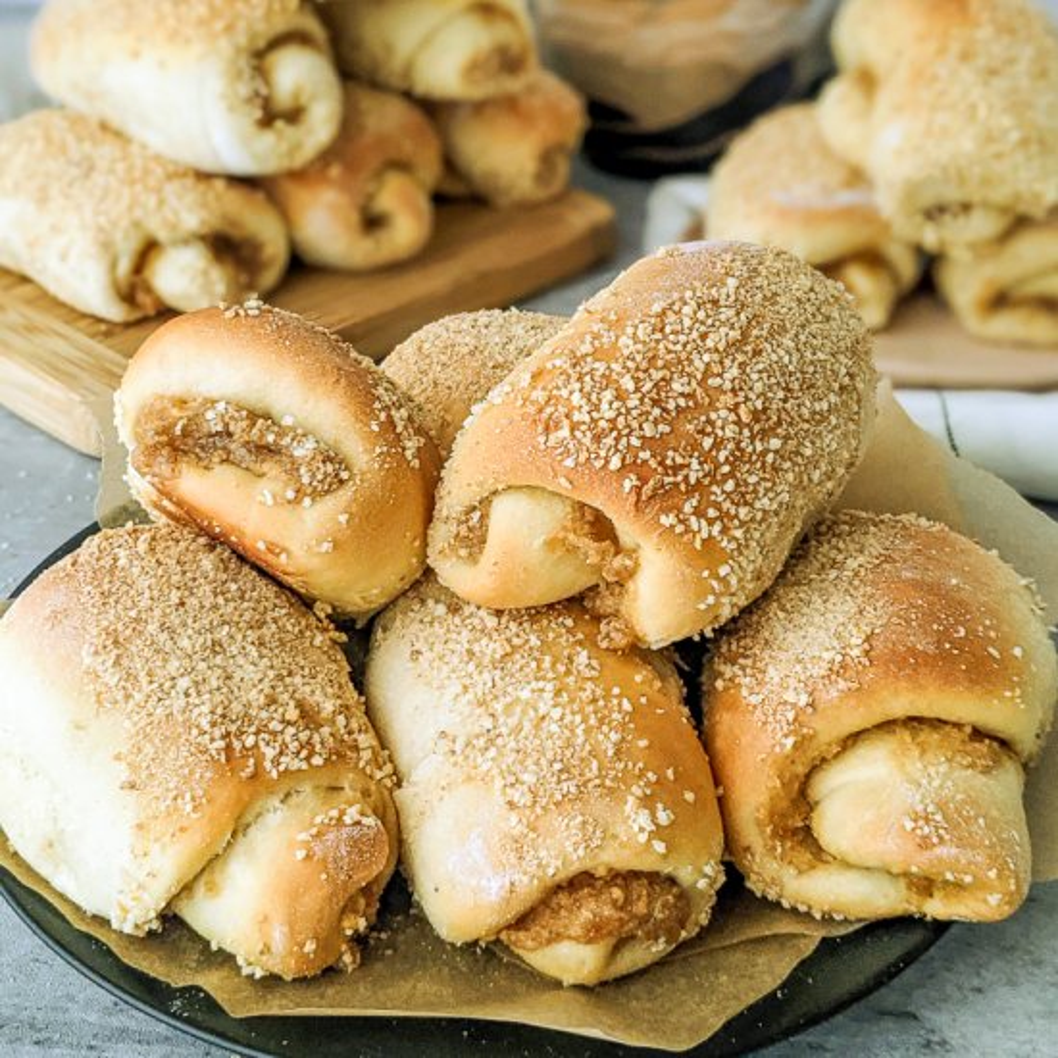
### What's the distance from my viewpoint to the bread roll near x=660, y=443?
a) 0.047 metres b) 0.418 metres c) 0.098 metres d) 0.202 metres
b) 0.418 metres

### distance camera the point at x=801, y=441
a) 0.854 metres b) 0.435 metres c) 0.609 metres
b) 0.435 metres

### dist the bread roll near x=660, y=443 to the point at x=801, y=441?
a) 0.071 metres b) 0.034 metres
b) 0.034 metres

